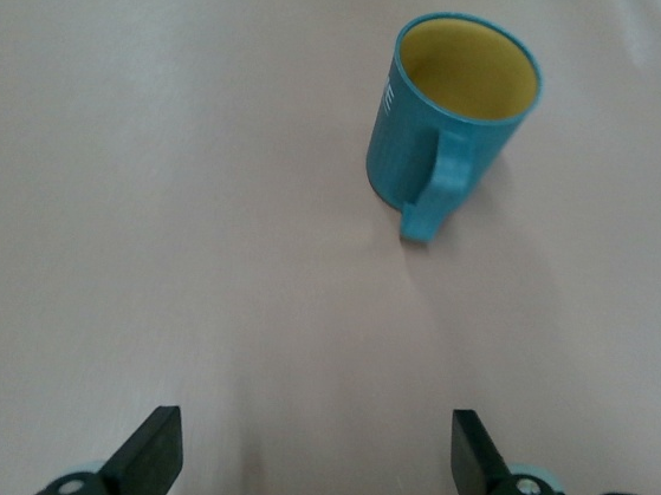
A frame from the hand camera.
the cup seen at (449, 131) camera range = 22.1 centimetres
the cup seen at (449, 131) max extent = 11.5 centimetres
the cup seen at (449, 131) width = 6.9 centimetres
